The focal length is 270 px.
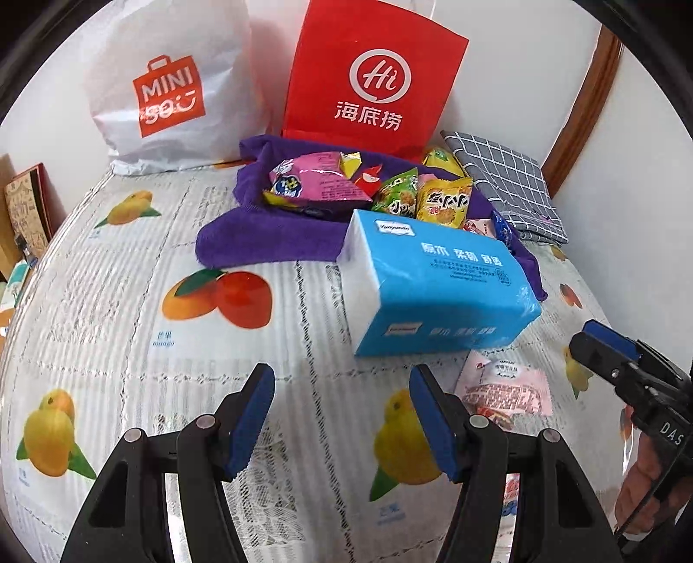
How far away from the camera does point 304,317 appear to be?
184 millimetres

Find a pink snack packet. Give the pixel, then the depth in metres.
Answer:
(502, 386), 0.155 metres

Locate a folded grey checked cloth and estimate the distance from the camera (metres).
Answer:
[506, 177], 0.431 metres

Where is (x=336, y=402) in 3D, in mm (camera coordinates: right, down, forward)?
(-3, 60, 150)

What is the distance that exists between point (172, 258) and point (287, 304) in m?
0.11

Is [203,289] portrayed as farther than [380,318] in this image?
Yes

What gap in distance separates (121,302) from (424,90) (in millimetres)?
428

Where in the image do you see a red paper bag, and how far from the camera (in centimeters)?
[367, 87], 26.7 centimeters

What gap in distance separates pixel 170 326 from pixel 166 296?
2.7 cm

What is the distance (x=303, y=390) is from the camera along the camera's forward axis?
15.1cm

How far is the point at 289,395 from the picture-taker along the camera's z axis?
146 millimetres

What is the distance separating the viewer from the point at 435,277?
0.15m

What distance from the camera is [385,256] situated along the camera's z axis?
15.4cm

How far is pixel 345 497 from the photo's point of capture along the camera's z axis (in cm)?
11.3

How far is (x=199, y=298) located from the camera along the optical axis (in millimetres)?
169

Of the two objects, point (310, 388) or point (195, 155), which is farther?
point (195, 155)

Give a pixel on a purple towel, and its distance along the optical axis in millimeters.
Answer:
(247, 243), 187 millimeters

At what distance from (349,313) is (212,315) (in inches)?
3.71

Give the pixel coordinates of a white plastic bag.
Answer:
[168, 91]

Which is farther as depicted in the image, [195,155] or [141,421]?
[195,155]

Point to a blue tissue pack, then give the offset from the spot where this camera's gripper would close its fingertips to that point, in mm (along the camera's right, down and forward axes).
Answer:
(438, 282), offset (57, -46, 20)

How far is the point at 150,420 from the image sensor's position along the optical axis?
112 mm

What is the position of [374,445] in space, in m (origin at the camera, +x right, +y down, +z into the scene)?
(0.019, 0.083, 0.137)
